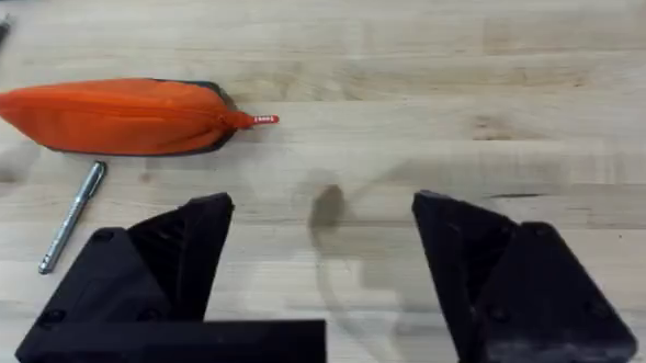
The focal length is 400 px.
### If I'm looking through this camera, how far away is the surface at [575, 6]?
That's 41.5 centimetres.

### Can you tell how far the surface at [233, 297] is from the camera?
Roughly 43.7 centimetres from the viewpoint.

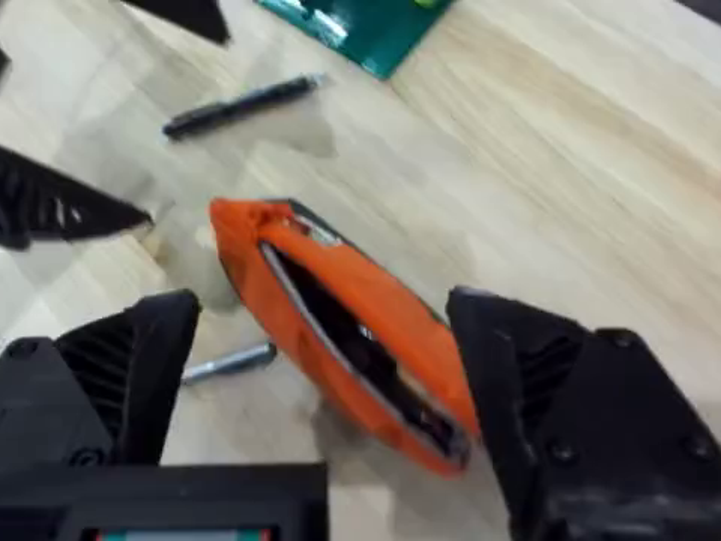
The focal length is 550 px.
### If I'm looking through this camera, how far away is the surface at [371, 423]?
That's 31.0 centimetres.

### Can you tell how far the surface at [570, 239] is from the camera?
Roughly 38.2 centimetres from the viewpoint.

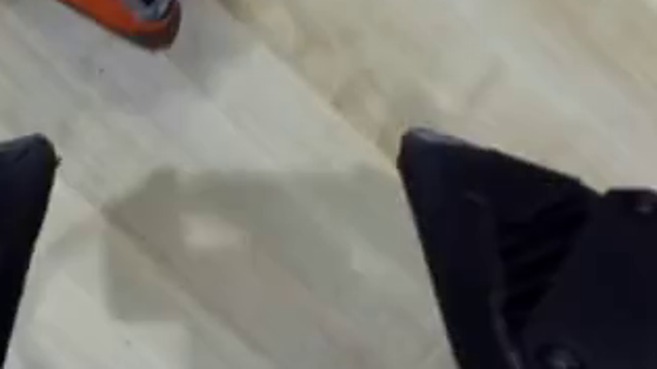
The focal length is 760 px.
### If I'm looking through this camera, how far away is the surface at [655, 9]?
That's 48.7 centimetres.

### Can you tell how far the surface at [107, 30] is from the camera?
Roughly 41.9 centimetres from the viewpoint.

